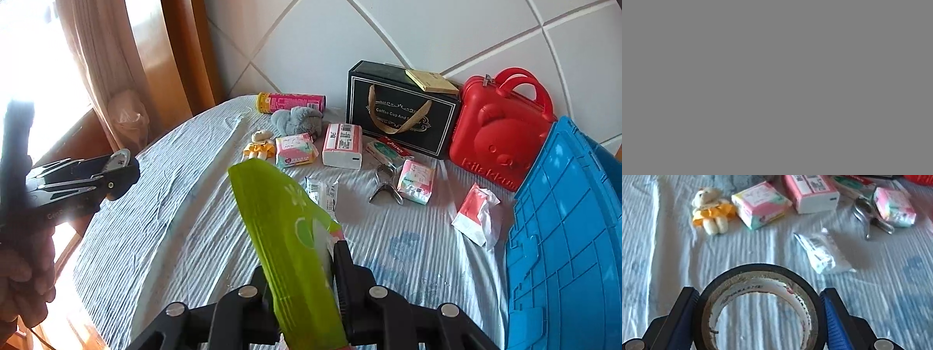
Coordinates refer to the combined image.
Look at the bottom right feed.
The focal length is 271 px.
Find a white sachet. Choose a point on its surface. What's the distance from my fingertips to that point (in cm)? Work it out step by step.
Where the fingertips would meet: at (760, 293), depth: about 13.1 cm
White sachet: at (823, 252), depth: about 44.6 cm
Forward = object depth - fingertip depth = 44.6 - 13.1 = 31.5 cm
Right of the fingertips: about 10.5 cm
Down from the fingertips: about 1.5 cm
Total distance = sqrt(forward^2 + right^2 + down^2) = sqrt(31.5^2 + 10.5^2 + 1.5^2) = 33.2 cm
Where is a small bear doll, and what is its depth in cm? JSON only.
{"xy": [712, 211], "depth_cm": 50.6}
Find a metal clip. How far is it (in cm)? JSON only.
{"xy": [871, 217], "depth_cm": 52.6}
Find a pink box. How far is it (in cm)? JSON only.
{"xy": [809, 187], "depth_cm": 53.0}
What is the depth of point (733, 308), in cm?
40.1
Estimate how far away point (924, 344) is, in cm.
35.2
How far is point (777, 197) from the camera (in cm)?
51.5
